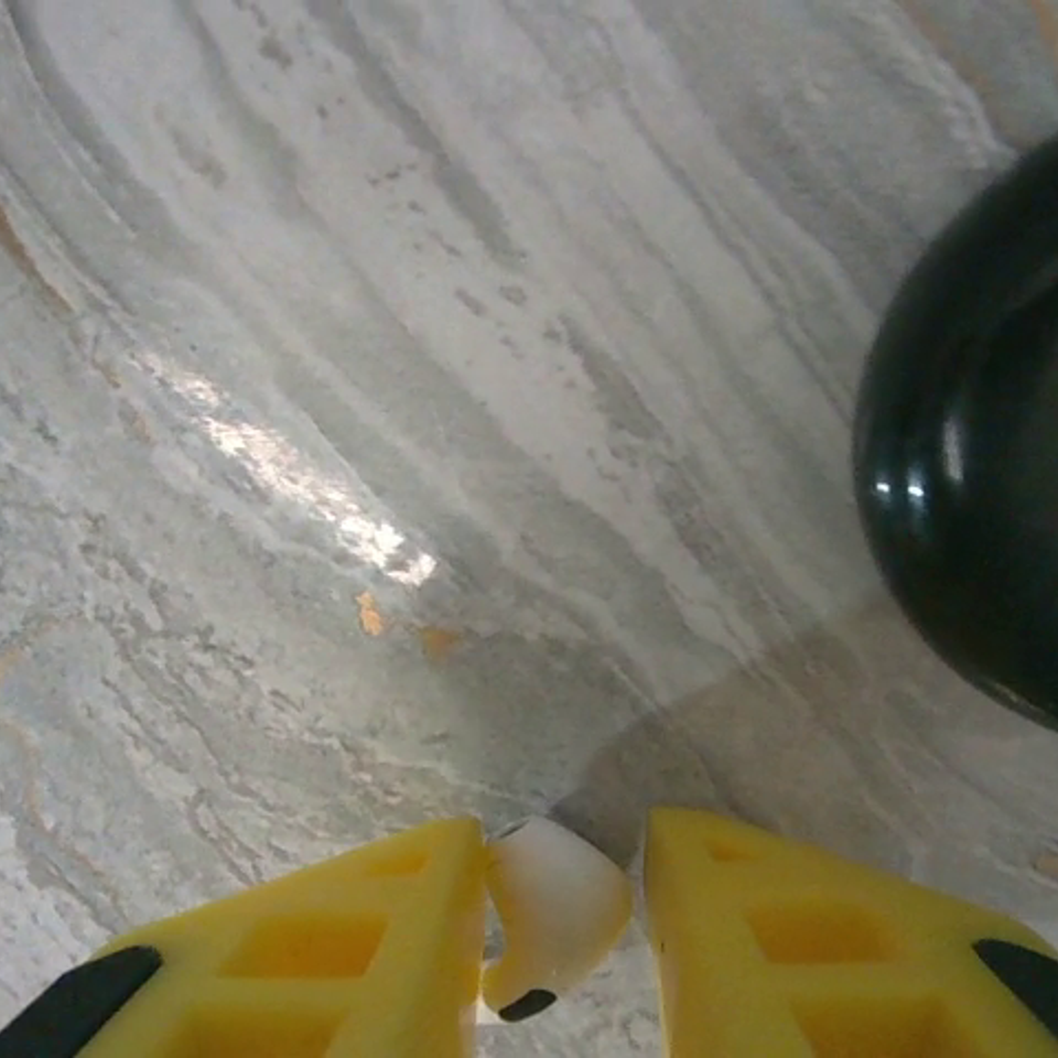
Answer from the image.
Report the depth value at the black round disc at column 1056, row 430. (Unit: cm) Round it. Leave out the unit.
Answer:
6
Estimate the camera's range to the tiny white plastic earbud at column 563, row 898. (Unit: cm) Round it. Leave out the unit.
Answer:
9
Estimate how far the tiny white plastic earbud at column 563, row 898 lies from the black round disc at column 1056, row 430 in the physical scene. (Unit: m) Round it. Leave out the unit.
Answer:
0.06
